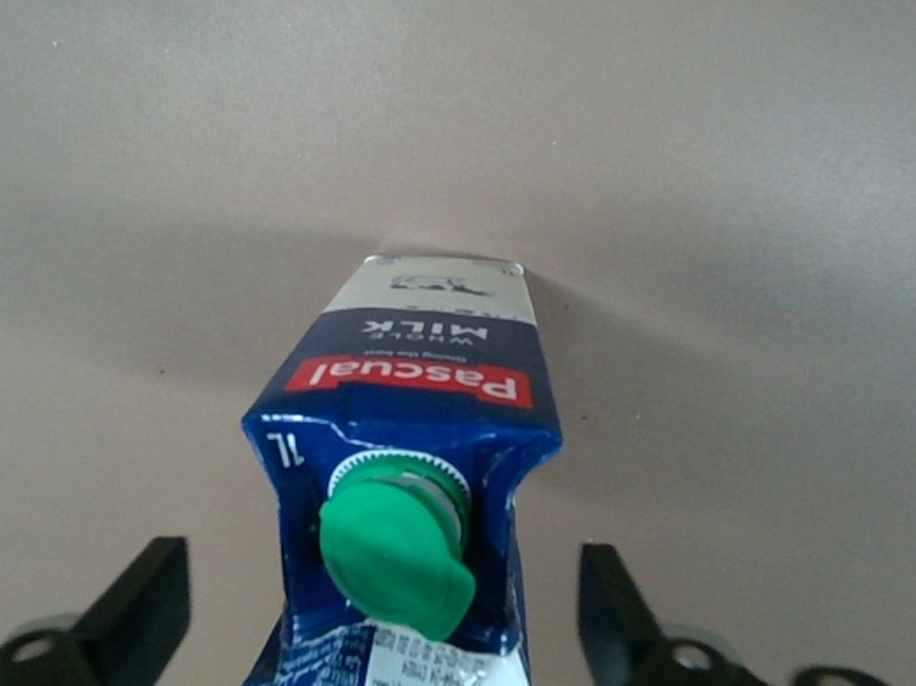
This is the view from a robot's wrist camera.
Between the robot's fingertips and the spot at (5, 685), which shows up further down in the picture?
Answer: the spot at (5, 685)
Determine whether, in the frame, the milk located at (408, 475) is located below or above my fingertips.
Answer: above
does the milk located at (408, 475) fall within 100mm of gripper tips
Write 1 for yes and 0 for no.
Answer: 1
